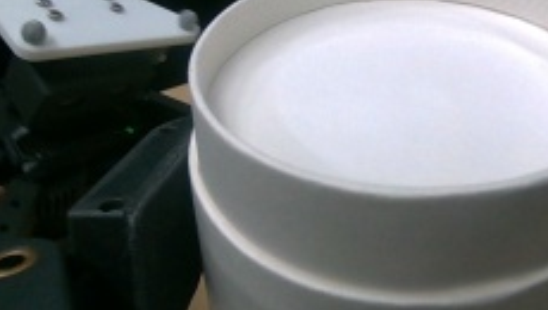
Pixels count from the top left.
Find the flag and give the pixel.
not in this picture
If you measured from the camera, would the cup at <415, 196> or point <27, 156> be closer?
the cup at <415, 196>
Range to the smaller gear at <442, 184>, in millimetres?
no smaller gear in this image
